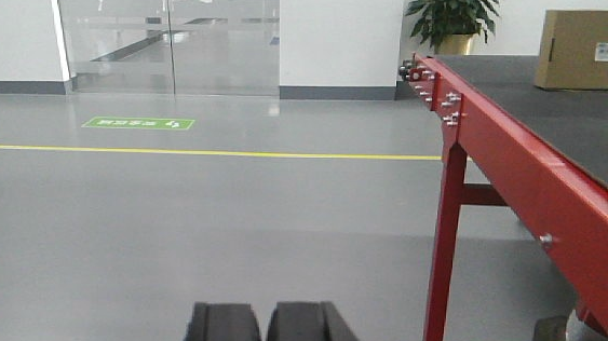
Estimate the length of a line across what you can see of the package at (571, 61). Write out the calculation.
Actual span ≈ 15.9 cm
Edges: (571, 11), (571, 89)
Apparent span = 89 - 11 = 78 px
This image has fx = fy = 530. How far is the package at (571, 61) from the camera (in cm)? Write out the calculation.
Depth = focal length · actual span / apparent span = 530 · 15.9 / 78 = 108.0 cm
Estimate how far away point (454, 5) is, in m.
4.032
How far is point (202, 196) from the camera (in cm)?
258.1
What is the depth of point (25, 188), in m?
2.690
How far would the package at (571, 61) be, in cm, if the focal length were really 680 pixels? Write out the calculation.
Depth = focal length · actual span / apparent span = 680 · 15.9 / 78 = 138.6 cm
